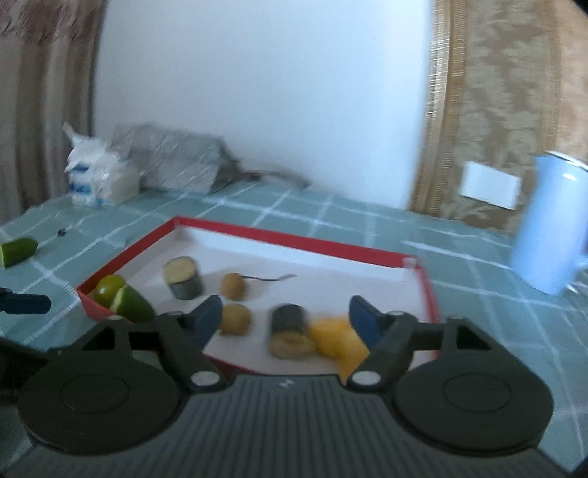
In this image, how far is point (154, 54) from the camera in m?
0.738

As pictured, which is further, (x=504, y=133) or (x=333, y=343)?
(x=504, y=133)

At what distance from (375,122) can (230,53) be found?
0.473 meters

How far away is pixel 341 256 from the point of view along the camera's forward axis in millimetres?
323

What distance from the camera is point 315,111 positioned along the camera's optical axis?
0.696m

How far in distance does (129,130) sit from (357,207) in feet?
1.745

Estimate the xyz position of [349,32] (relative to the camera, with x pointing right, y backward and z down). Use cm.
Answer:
(17.3, -58.1, -54.3)

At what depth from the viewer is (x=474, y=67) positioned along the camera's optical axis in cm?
45.3

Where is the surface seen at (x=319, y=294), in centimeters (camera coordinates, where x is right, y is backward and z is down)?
(3.6, -28.3, 6.4)

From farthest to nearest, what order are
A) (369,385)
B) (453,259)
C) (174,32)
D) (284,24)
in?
1. (174,32)
2. (284,24)
3. (453,259)
4. (369,385)

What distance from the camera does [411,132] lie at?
644 mm

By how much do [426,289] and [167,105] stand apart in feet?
3.014

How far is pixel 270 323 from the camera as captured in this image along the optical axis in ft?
0.685

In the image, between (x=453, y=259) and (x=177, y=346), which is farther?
(x=453, y=259)

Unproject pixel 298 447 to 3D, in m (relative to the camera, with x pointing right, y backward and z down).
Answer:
(0.002, -0.037, 0.038)

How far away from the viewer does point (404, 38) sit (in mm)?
545

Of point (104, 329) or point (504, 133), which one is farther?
point (504, 133)

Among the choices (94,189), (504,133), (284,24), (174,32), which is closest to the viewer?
(94,189)

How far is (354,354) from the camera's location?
178mm

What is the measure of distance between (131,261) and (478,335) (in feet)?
1.013

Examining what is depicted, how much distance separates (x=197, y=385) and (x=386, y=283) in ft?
0.951

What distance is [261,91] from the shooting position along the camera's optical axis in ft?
2.330

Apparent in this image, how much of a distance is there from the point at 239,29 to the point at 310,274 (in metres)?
0.758
